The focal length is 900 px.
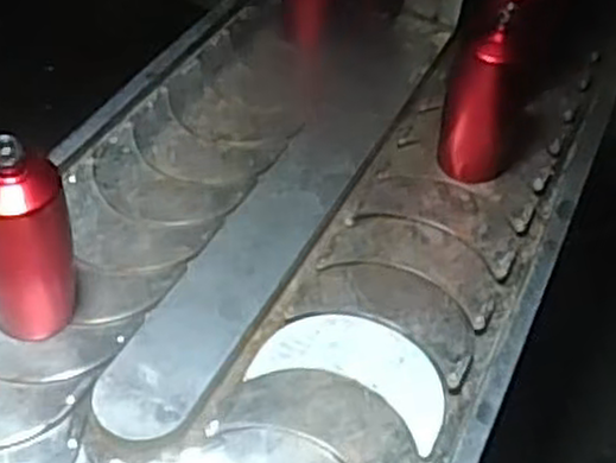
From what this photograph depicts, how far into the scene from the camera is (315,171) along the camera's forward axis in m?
1.009

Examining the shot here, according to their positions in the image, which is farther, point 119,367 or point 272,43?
point 272,43

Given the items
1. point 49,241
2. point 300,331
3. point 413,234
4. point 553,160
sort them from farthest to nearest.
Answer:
1. point 553,160
2. point 413,234
3. point 300,331
4. point 49,241

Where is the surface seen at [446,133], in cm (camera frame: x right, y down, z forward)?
(15.6, -11.0, 101.2)

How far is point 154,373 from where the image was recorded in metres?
0.802

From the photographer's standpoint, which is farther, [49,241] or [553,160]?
[553,160]

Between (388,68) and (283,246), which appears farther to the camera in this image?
(388,68)

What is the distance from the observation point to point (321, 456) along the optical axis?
768 millimetres

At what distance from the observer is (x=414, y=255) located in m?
0.949

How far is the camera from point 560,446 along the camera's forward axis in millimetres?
1544

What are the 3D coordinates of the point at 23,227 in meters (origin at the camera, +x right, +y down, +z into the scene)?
(-0.240, -0.003, 0.748)

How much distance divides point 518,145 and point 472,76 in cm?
13.9

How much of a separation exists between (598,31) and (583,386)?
756 millimetres

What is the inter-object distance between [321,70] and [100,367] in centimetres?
52.0

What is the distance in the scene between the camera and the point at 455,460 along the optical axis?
2.555ft

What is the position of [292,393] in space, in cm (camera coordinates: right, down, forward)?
(-1.4, 14.5, 81.3)

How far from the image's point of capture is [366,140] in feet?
3.438

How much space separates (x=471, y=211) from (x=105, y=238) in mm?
400

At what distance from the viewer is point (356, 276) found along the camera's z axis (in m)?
0.919

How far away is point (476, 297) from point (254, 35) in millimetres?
498

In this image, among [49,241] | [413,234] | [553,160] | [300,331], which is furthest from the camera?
[553,160]

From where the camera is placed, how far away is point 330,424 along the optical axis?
0.798 m

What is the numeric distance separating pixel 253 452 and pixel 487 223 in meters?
0.385
